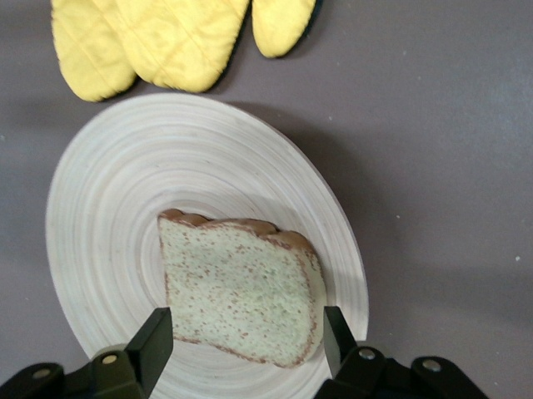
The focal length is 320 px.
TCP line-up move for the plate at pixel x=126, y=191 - 11.4 cm left and 5.4 cm up
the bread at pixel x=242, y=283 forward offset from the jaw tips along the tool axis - 8.1 cm
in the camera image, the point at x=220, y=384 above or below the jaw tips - below
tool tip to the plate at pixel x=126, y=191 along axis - 12.9 cm
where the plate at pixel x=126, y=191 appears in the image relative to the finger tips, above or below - above
